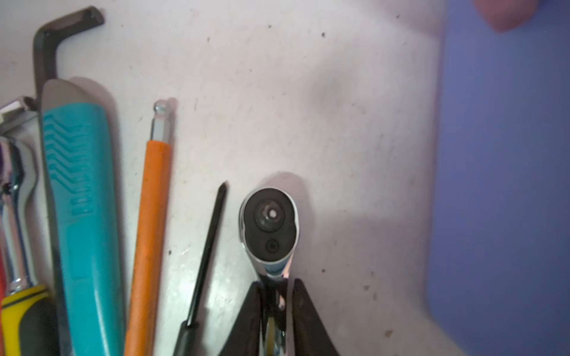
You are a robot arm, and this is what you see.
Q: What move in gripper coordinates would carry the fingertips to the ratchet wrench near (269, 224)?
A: Left 0.1 cm; up 3.3 cm; forward 0.6 cm
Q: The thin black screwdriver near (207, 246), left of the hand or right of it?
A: Left
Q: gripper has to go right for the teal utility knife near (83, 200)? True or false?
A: False
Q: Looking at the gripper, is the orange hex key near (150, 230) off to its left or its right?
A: Left
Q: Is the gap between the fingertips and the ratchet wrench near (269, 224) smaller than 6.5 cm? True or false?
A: True
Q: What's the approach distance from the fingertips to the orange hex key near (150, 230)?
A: 1.7 cm
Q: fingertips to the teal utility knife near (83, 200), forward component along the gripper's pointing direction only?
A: 2.4 cm
